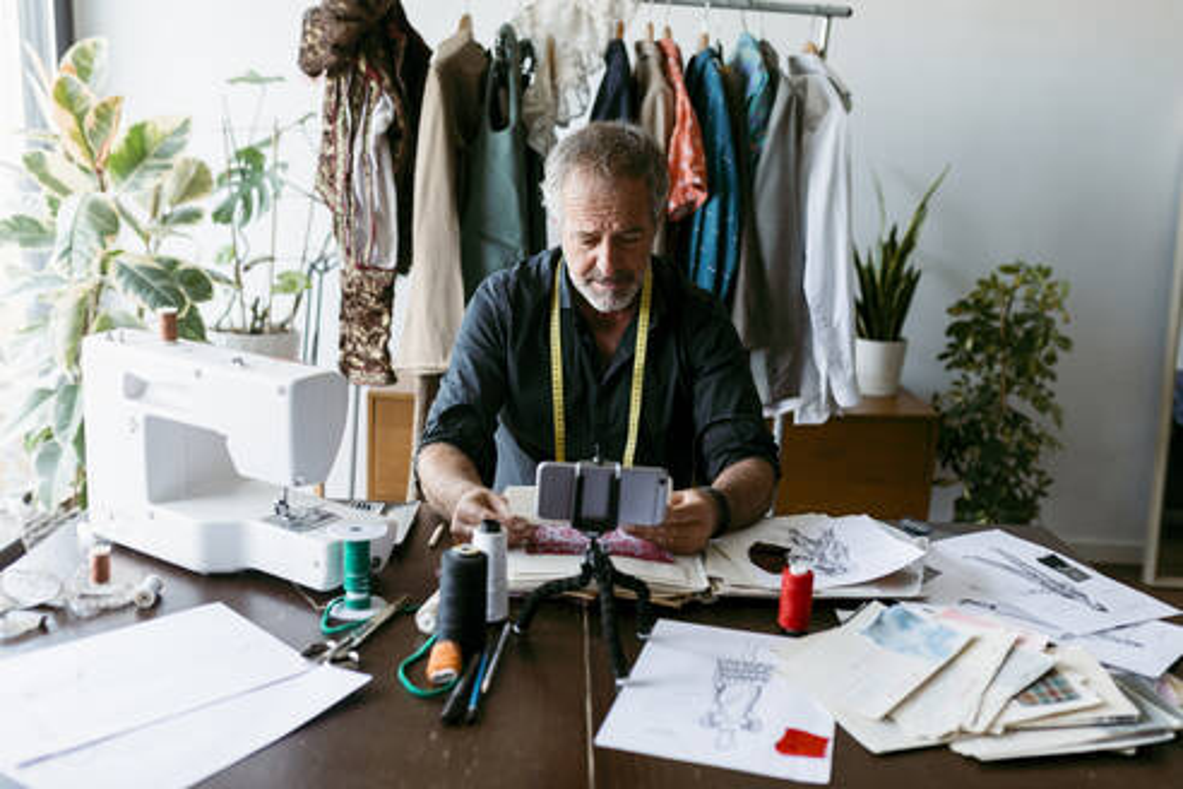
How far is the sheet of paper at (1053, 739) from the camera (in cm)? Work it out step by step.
Edges: (967, 757), (1165, 710)
Physical span ≈ 22.2 cm
Span in pixels = √((1165 − 967)² + (757 − 710)²) = 204 px
Focal length ≈ 970 px
Depth = focal length × physical span ÷ span in pixels = 970 × 22.2 ÷ 204 = 105.6 cm
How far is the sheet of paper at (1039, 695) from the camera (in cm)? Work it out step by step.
Edges: (992, 728), (1100, 701)
Physical span ≈ 12.7 cm
Span in pixels = √((1100 − 992)² + (728 − 701)²) = 111 px
Depth = focal length × physical span ÷ span in pixels = 970 × 12.7 ÷ 111 = 111.0 cm
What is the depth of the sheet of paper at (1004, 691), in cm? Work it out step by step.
Edges: (968, 728), (1050, 652)
Physical span ≈ 13.1 cm
Span in pixels = √((1050 − 968)² + (728 − 652)²) = 112 px
Depth = focal length × physical span ÷ span in pixels = 970 × 13.1 ÷ 112 = 113.5 cm
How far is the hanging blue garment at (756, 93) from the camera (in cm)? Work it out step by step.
Edges: (739, 36), (759, 157)
Physical span ≈ 33.7 cm
Span in pixels = √((759 − 739)² + (157 − 36)²) = 123 px
Depth = focal length × physical span ÷ span in pixels = 970 × 33.7 ÷ 123 = 265.8 cm
